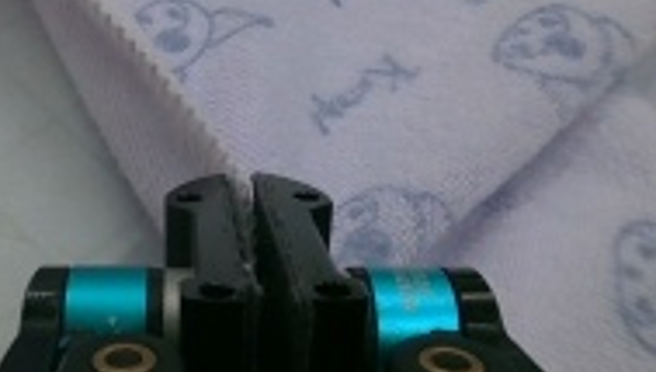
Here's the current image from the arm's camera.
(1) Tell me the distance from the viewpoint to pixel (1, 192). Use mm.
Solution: 118 mm
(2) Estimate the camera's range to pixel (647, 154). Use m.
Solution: 0.154 m
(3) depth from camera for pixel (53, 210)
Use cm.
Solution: 11.9 cm
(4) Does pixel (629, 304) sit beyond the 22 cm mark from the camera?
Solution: no
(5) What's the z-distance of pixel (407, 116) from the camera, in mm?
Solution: 136 mm
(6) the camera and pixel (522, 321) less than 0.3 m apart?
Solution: yes
